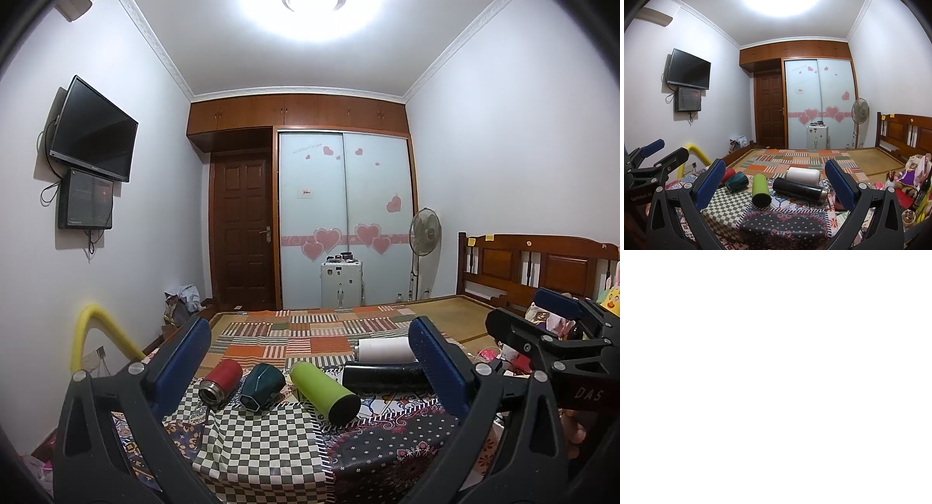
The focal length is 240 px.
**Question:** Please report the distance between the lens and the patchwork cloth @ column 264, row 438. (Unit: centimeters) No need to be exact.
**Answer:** 29

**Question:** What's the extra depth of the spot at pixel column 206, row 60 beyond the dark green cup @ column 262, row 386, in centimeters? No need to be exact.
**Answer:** 115

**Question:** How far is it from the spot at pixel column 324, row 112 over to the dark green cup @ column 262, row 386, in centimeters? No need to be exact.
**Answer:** 263

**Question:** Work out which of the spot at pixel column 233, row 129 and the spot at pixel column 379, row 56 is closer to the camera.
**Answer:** spot at pixel column 379, row 56

